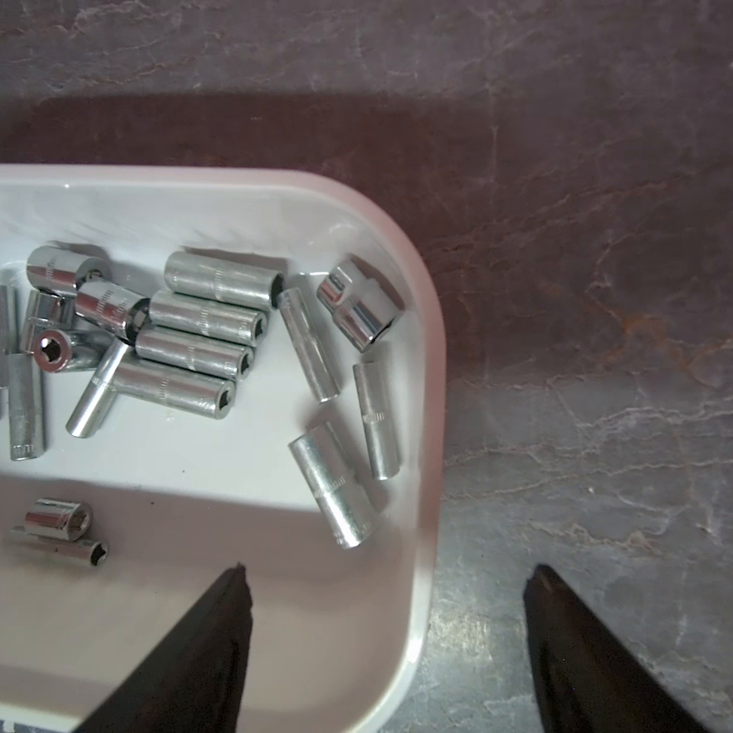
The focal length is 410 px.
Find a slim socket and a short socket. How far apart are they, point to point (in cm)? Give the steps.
Slim socket: at (293, 309), depth ≈ 17.7 cm
Short socket: at (61, 270), depth ≈ 18.4 cm
Offset in the image plane ≈ 10.6 cm
Depth offset = 18.4 - 17.7 = 0.7 cm
Total distance = √(offset in the image plane² + depth offset²) = √(10.6² + 0.7²) = 10.6 cm
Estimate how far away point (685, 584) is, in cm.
16.6
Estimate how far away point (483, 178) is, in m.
0.176
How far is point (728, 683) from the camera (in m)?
0.165
